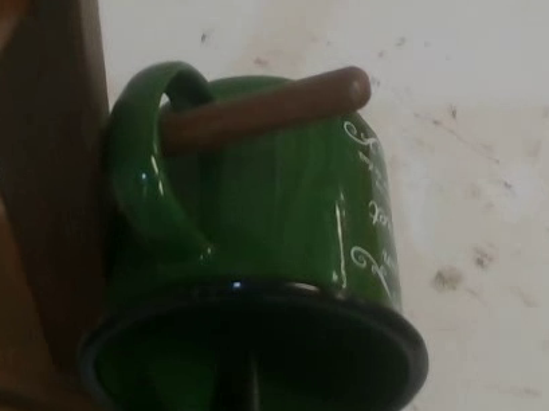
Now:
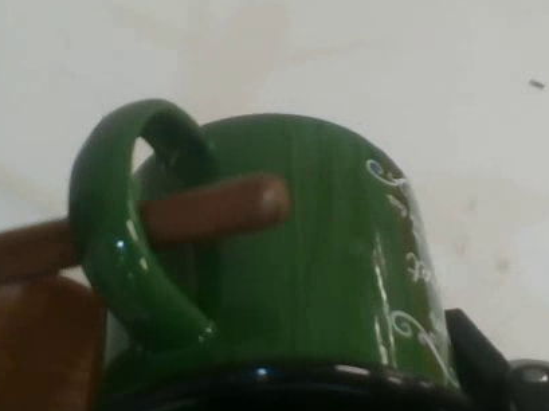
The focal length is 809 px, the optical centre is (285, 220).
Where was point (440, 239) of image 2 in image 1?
[514, 144]
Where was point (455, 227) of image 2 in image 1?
[529, 133]
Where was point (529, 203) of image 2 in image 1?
out of view
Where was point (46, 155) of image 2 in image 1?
hidden
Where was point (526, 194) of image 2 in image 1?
out of view
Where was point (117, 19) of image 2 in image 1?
out of view
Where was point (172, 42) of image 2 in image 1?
out of view
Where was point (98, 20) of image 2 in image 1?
out of view
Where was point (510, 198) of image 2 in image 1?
out of view
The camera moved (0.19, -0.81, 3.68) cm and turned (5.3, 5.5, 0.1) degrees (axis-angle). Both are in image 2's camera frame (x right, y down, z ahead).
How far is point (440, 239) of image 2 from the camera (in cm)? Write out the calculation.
In image 1: (514, 144)
Lens distortion: small
Corrected for the turn = (514, 144) rotated by (-5.3, -5.5, -0.1) degrees = (431, 220)
Shift in y = 220 - 239 = -19 px
Pixels from centre = 220 - 220 = 0 px
Depth = (focal length · move down - pixels from centre · move ahead) / shift = (809 · (-0.81) - 0 · 3.68) / (-19) = (-655.29 - 0) / (-19) = -655.29 / (-19) = 34.5 cm
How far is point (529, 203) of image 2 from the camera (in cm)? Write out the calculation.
In image 1: out of view, so can't triangulate
Depth ≈ 37.6 cm
